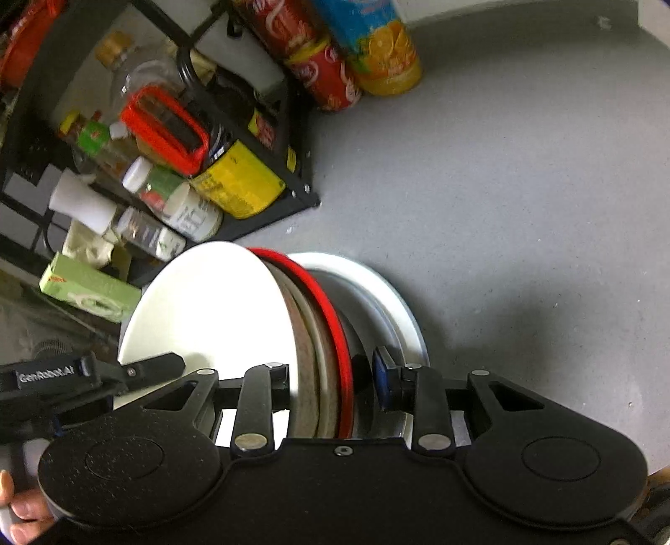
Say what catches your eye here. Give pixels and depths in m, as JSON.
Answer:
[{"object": "white bowl", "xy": [209, 310], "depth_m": 0.162}, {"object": "black rack", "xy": [271, 211], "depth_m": 0.296}, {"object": "red can", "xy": [327, 75], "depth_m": 0.294}, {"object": "orange juice bottle", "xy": [377, 50], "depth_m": 0.252}, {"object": "white plate", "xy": [377, 285], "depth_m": 0.181}]

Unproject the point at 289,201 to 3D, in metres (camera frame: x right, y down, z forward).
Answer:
(-0.052, -0.071, 0.285)

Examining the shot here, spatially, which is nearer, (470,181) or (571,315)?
(571,315)

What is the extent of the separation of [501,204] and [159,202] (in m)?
0.343

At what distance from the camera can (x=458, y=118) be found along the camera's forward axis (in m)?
0.260

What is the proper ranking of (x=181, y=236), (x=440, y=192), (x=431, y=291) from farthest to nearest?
(x=181, y=236) → (x=440, y=192) → (x=431, y=291)

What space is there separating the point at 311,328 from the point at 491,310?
0.444 ft

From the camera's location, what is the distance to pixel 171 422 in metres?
0.057

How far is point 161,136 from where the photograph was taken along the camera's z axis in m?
0.203

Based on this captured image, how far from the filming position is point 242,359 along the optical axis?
17.1 centimetres

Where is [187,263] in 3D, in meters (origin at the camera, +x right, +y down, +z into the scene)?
(-0.079, -0.007, 0.142)

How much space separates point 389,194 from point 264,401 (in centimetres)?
22.6

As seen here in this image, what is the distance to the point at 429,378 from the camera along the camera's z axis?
8.8cm

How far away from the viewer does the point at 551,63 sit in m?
0.229

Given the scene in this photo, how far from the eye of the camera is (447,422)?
6.3 cm

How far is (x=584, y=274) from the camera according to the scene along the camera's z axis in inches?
6.60

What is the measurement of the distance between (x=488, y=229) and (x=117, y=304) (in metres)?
0.488

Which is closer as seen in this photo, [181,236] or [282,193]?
[282,193]
